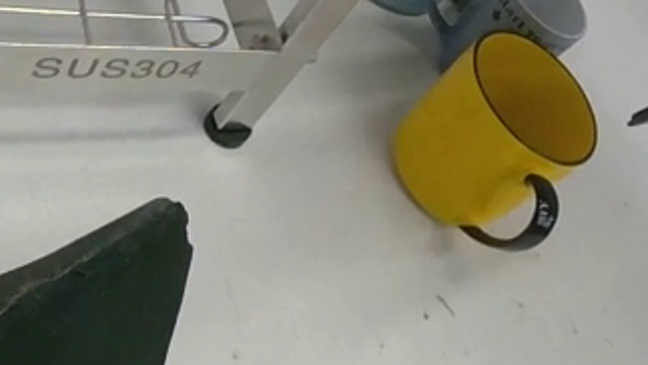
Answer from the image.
Which side of the image has the yellow mug in it, left or right?

Right

Where would you grab the yellow mug, its left or right side, to pull it in toward the middle of the image?

Left

